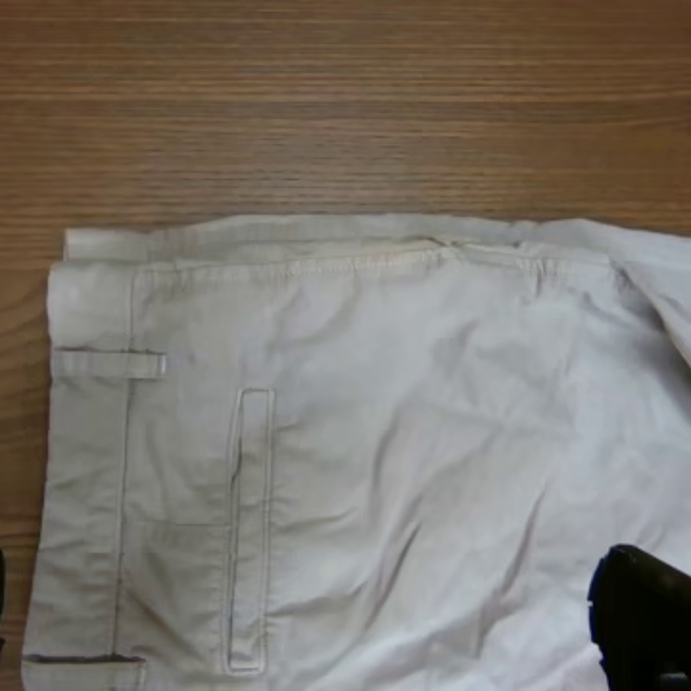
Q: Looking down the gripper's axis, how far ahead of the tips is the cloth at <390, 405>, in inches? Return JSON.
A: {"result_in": 8.7}
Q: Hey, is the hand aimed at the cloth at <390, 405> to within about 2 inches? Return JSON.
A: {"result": false}
